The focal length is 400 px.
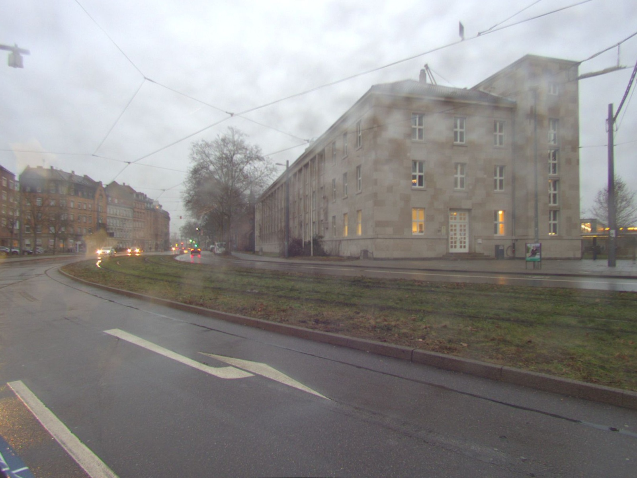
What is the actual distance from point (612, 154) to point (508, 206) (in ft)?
32.3

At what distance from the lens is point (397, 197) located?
97.6 ft

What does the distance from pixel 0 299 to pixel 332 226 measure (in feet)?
97.8

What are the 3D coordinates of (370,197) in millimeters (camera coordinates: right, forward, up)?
(3846, 29992, 2995)

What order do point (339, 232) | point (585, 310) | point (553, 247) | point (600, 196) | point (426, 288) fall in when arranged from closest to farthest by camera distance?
point (585, 310) → point (426, 288) → point (553, 247) → point (339, 232) → point (600, 196)

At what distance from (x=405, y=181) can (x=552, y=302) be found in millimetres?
21299

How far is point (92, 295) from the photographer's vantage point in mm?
11602

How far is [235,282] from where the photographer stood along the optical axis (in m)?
14.9

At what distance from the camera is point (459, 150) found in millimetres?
31392

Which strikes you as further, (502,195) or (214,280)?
(502,195)

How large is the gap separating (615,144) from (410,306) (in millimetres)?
20916

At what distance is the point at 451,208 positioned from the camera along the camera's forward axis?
30961mm

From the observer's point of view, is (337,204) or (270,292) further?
(337,204)

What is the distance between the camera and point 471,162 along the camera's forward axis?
104 feet

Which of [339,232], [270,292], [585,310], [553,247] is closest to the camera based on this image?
[585,310]

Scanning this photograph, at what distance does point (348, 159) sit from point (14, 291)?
2632 centimetres

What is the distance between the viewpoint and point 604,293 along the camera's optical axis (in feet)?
37.1

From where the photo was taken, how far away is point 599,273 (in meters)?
16.9

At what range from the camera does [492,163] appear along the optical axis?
3207 centimetres

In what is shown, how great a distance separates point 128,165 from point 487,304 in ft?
62.4

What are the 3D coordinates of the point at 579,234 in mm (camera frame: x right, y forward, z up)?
(20723, 32411, 380)

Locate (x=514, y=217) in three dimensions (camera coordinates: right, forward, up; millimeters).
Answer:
(15674, 32409, 1687)

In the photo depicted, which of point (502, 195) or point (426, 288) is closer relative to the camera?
point (426, 288)
